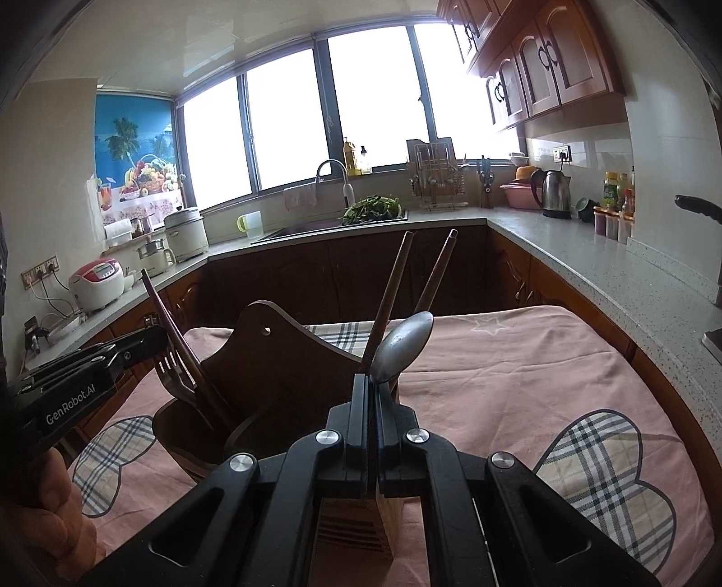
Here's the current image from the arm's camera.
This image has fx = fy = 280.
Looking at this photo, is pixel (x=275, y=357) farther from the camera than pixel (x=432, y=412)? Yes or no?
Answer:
no
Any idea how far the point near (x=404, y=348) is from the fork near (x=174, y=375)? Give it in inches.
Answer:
5.9 inches
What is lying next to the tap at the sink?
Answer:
A pile of leafy green vegetables is next to the tap.
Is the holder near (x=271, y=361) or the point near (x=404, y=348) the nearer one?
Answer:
the point near (x=404, y=348)
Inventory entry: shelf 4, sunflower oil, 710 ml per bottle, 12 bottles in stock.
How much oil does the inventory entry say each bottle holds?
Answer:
Each bottle holds 710 ml.
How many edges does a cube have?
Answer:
A cube has 12 edges.
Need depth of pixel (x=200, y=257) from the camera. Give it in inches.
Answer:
53.2 inches
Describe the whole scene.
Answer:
This is a kitchen with a counter running around the walls, wooden cabinets and a row of bright windows. In the middle is a cloth-covered table with a wooden utensil holder on it. Black gripper parts fill the front of the view, and a second gripper is held by a hand on the left.
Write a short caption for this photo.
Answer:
A gripper reaches toward utensils on a table in a bright kitchen.
